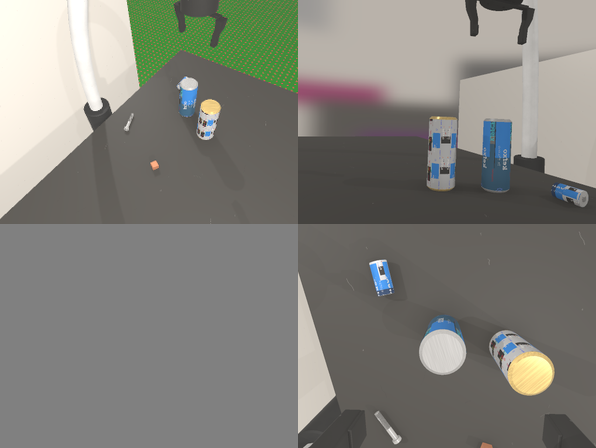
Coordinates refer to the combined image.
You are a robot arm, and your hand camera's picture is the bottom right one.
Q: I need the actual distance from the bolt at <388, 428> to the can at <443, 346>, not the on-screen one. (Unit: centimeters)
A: about 23.8 centimeters
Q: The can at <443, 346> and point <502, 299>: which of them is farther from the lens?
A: point <502, 299>
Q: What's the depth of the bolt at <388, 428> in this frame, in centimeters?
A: about 42.9 centimeters
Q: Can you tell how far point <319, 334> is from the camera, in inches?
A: about 16.0 inches
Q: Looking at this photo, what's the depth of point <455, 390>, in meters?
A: about 0.426 meters
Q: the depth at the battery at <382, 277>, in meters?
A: about 0.361 meters
